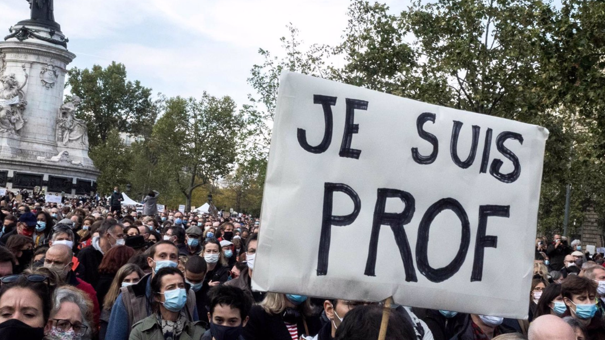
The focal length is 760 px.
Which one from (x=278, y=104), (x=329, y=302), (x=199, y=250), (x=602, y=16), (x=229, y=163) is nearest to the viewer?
(x=278, y=104)

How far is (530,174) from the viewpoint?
11.1ft

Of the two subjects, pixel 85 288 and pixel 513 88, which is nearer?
pixel 85 288

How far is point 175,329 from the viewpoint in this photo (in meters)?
5.16

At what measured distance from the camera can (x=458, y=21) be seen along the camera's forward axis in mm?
22031

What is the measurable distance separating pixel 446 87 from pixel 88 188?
87.0ft

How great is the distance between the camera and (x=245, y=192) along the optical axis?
75.6 metres

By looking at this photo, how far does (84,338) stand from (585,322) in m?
3.47

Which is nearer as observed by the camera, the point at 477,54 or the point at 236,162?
the point at 477,54

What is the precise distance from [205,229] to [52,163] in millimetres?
27784

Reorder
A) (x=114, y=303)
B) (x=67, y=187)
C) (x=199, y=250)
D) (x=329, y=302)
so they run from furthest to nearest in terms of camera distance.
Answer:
(x=67, y=187), (x=199, y=250), (x=114, y=303), (x=329, y=302)

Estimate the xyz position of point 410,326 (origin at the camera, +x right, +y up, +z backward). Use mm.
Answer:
(375, -545, -2643)

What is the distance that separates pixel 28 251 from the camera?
747 centimetres

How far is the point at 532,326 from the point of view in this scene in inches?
167

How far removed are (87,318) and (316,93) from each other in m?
2.45

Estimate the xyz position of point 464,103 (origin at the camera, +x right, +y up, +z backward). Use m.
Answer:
(4.88, 1.99, -22.89)

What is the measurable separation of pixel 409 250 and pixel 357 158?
1.41 ft

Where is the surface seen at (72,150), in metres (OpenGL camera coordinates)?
(-13.15, 1.10, -43.15)

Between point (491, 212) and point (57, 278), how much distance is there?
3059 millimetres

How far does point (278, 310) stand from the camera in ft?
17.5

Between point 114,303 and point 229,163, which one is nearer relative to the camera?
point 114,303

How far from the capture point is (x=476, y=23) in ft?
71.5

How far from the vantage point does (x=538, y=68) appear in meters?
19.5
